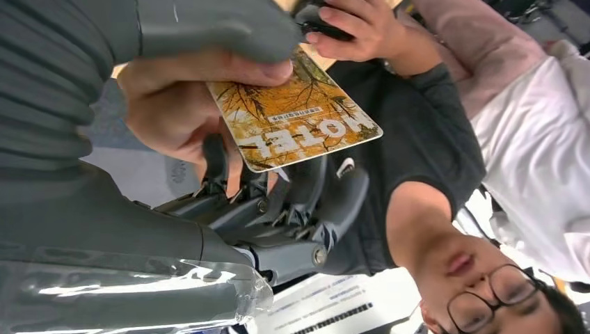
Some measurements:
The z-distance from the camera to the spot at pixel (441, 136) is 546 millimeters.
